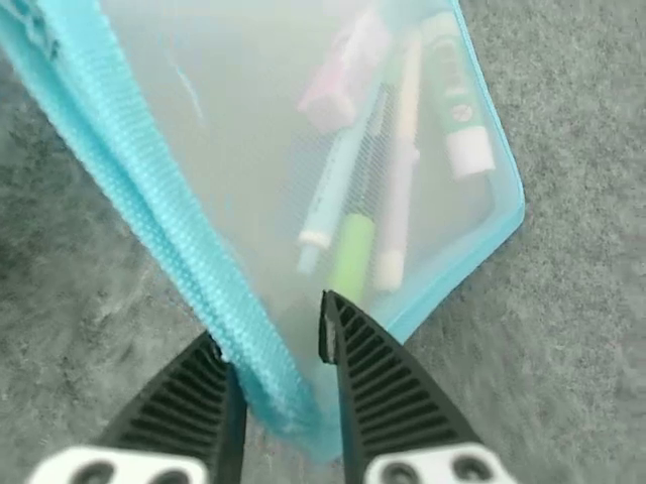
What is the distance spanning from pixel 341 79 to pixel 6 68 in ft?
0.486

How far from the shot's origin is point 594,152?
0.270 metres

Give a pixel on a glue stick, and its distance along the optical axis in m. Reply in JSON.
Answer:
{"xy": [454, 101], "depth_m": 0.253}

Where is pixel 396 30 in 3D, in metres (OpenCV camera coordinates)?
(0.035, -0.116, 0.250)

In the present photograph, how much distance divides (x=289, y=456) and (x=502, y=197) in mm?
169

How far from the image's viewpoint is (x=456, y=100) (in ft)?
0.833

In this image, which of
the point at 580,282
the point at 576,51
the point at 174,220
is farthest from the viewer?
the point at 576,51

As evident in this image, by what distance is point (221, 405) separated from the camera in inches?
3.63

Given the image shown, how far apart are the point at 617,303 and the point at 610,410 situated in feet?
0.190

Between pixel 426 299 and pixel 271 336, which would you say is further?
pixel 426 299

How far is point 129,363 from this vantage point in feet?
0.626

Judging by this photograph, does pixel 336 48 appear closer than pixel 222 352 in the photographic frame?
No

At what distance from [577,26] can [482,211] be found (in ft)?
0.484

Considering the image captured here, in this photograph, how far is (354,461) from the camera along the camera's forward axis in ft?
0.271

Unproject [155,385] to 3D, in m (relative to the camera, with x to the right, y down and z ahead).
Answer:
(-0.035, 0.029, 0.091)

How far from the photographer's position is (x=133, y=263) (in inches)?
7.77

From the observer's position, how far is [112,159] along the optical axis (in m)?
0.091

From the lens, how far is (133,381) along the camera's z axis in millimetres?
190
